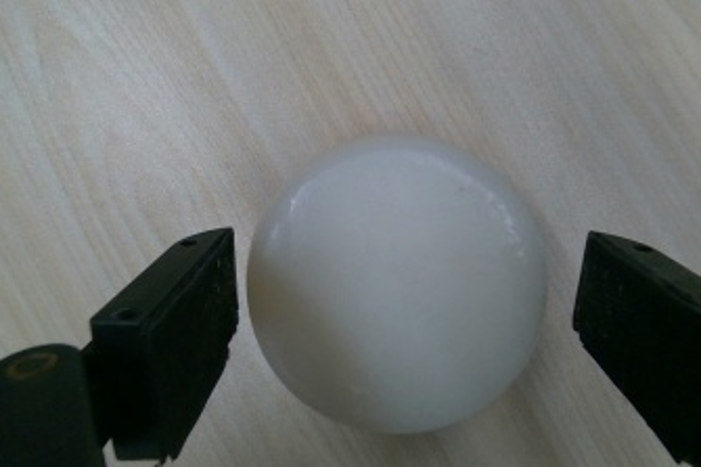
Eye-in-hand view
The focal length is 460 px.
gripper opening for the white soap located at [396, 277]	0.063 m
the white soap located at [396, 277] z-depth	0.092 m
